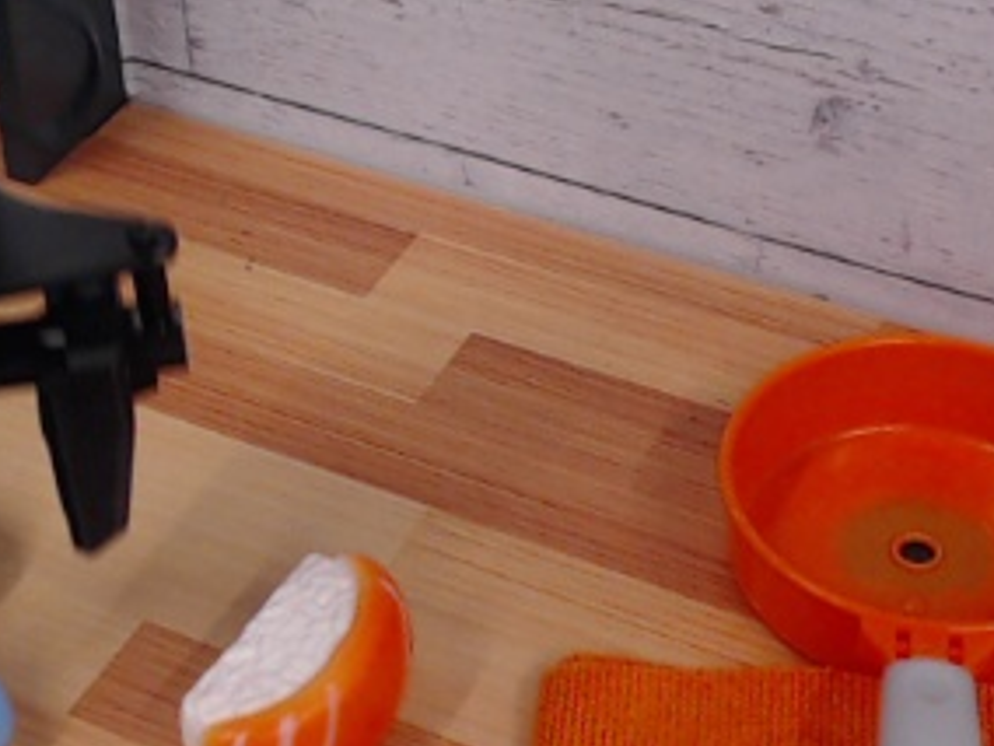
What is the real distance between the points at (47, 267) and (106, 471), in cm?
4.4
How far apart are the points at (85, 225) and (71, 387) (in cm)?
3.0
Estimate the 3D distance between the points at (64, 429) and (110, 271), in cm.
3.3
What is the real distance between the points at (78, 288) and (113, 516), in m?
0.047
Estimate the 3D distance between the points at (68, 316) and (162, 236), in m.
0.023
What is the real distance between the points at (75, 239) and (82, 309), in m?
0.013
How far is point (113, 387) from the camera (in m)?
0.394
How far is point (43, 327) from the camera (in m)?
0.401
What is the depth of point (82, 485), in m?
0.411
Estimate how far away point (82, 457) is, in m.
0.405
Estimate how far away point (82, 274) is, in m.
0.383
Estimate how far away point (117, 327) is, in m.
0.394
